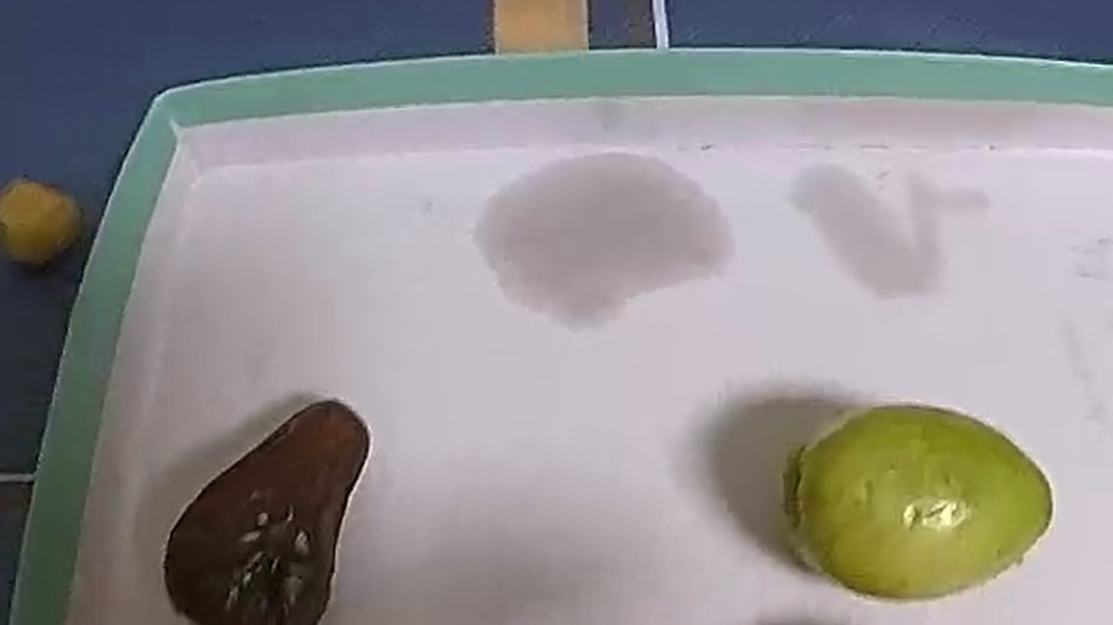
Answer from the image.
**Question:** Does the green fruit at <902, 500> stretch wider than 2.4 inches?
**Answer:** nope

